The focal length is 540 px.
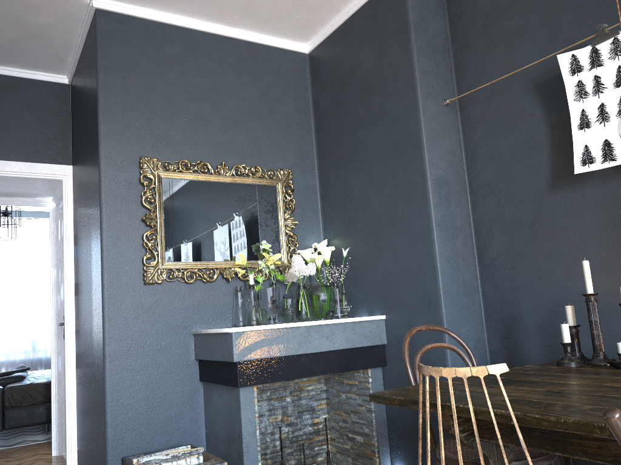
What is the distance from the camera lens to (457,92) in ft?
10.3

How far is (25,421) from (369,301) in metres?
3.85

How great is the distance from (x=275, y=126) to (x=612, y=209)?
222cm

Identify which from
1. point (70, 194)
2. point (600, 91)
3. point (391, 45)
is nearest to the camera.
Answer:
point (600, 91)

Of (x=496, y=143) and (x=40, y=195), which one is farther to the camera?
(x=40, y=195)

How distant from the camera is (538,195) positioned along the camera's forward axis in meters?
2.69

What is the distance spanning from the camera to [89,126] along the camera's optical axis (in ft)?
11.2

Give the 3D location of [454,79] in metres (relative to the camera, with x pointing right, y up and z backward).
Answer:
(0.85, 0.95, -3.17)

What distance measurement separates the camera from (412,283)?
9.96 feet

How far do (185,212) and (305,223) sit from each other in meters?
0.87

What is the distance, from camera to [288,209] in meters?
3.73

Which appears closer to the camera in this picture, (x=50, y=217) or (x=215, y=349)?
(x=215, y=349)

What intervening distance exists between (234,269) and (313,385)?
0.94 metres

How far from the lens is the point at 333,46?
12.3 feet

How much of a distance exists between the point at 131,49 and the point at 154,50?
0.49 ft

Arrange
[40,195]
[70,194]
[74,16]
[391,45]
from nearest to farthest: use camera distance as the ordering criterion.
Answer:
[391,45] → [74,16] → [70,194] → [40,195]

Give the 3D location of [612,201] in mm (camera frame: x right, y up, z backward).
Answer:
(1330, 176, -2370)

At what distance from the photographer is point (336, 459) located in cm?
348

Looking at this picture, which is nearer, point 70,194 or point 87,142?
point 87,142

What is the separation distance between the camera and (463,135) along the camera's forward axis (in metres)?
3.11

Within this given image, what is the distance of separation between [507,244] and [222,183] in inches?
70.0

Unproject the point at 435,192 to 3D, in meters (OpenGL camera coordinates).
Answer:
(0.68, 0.27, -2.94)

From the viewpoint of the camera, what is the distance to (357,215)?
11.4 feet
